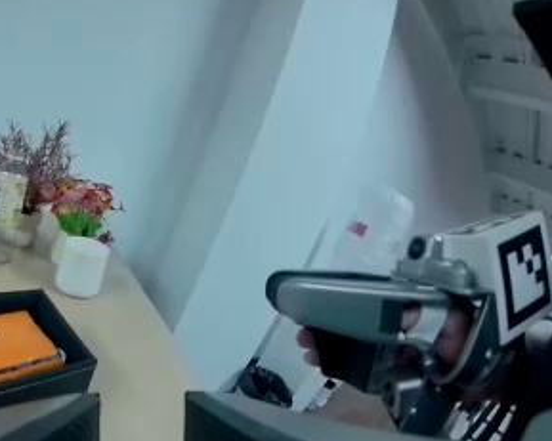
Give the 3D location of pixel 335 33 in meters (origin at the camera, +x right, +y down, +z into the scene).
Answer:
(0.262, -0.682, 1.071)

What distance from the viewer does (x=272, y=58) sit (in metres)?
0.98

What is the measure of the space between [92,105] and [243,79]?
1.797 feet

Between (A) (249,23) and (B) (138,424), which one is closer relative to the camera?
(B) (138,424)

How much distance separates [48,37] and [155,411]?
3.273ft

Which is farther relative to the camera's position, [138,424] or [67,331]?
[138,424]

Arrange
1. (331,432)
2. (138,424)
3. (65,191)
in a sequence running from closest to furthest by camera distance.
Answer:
(331,432) < (138,424) < (65,191)

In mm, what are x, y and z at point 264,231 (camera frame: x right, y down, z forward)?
(-39, 40, 1069)

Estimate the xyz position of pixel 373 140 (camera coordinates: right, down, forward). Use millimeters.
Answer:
(578, -460, 1803)

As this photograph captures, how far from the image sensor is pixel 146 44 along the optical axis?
83.4 cm

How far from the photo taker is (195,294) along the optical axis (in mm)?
954

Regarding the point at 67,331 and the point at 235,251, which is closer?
the point at 67,331

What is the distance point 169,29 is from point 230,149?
0.47 meters

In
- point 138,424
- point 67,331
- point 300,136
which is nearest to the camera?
point 67,331

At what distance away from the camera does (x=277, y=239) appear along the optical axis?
44.30 inches

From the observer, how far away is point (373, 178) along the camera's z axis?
190.8 centimetres

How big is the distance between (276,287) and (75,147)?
887 millimetres

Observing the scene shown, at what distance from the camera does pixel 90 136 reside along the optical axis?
2.572ft

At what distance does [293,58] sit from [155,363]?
38.70 inches

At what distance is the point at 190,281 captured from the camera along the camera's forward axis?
96.5cm

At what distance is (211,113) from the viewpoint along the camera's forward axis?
107.6 cm

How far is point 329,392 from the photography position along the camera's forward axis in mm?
1760

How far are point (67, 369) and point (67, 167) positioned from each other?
0.49m
